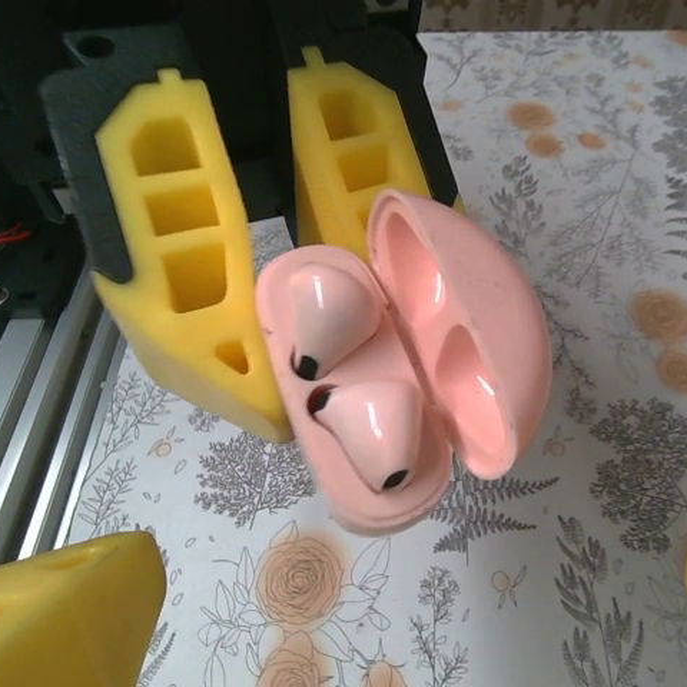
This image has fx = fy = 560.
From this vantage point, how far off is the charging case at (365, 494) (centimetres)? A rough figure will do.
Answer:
8cm
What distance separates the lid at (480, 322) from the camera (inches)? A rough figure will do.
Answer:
3in
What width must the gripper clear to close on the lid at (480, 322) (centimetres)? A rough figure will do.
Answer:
2cm
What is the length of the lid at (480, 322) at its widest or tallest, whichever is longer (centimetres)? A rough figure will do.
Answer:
4cm
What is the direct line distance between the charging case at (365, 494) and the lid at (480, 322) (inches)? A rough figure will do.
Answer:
1in
